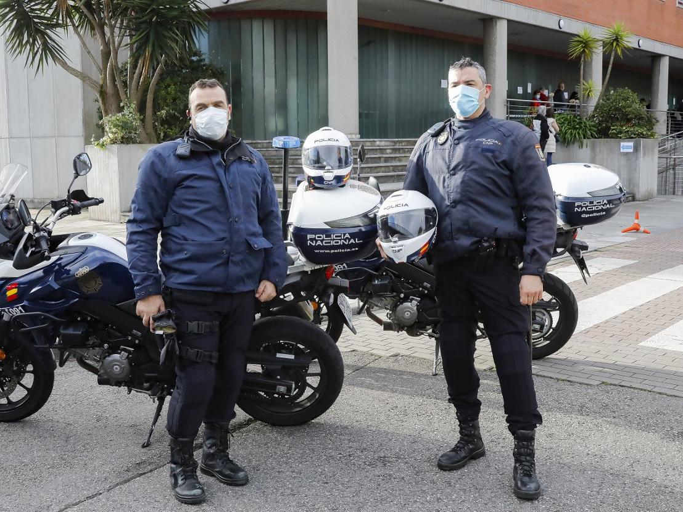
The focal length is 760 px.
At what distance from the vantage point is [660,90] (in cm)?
2834

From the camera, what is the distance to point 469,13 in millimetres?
19826

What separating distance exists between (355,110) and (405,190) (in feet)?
40.8

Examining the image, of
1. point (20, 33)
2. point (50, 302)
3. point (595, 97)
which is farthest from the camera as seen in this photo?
point (595, 97)

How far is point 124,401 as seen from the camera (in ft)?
15.7

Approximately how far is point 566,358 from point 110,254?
3386mm

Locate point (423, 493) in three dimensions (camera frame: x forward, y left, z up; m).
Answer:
(3.49, -0.38, -1.09)

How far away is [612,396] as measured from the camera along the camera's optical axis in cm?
482

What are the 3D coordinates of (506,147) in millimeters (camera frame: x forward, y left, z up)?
(3580, -774, 510)

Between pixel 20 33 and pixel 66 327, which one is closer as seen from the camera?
pixel 66 327

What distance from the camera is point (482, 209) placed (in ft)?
11.8

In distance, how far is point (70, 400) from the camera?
15.9 feet

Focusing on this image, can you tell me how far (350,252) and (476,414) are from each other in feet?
3.62

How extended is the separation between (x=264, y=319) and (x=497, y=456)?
1419 mm

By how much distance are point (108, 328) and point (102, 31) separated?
12.0 meters

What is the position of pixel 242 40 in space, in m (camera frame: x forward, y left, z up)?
(19.00, 2.49, 5.40)

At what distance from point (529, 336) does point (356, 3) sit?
13516mm

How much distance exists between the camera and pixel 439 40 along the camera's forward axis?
23320 mm

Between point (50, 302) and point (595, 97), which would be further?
point (595, 97)

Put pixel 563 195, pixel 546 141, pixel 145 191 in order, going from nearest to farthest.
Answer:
pixel 145 191 → pixel 563 195 → pixel 546 141

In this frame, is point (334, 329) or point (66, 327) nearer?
point (66, 327)

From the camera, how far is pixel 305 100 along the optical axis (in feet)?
64.4

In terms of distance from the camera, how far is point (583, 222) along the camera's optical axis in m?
5.05
